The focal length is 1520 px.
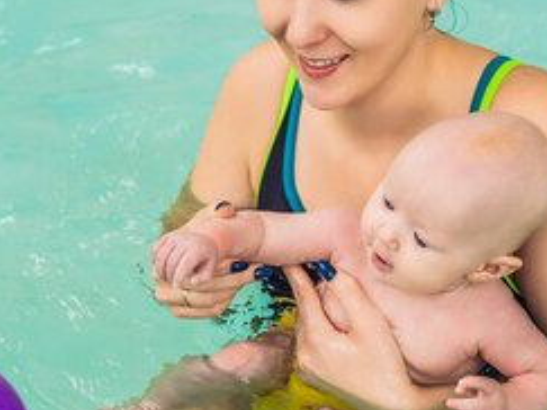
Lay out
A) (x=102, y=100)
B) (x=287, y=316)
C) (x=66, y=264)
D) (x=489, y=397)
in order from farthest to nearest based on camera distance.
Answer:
(x=102, y=100) → (x=66, y=264) → (x=287, y=316) → (x=489, y=397)

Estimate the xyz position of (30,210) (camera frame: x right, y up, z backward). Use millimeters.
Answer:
(-696, -16, -4357)

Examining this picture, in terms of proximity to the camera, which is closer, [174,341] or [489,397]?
[489,397]

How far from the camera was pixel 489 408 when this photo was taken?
2.63m

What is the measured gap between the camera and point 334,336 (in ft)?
9.62

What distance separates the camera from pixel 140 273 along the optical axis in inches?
156

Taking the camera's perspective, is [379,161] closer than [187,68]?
Yes

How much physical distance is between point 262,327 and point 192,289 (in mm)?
560

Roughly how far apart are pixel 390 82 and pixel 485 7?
108 inches

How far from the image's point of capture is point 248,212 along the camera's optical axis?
3014 millimetres

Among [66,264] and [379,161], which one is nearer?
[379,161]

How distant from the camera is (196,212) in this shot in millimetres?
3306

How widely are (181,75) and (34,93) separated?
1.63 feet

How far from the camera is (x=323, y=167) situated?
3.16 meters

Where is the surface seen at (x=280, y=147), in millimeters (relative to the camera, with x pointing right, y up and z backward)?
(14, 122, -3212)

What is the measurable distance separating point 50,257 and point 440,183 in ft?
5.50

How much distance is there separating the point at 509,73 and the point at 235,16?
2703 millimetres

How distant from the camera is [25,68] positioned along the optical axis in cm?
513

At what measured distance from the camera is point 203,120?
484 cm

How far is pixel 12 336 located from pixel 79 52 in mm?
1673

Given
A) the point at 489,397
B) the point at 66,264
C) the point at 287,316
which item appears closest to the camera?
the point at 489,397

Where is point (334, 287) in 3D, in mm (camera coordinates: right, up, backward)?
(120, -162, -3002)

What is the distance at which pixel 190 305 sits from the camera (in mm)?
2987
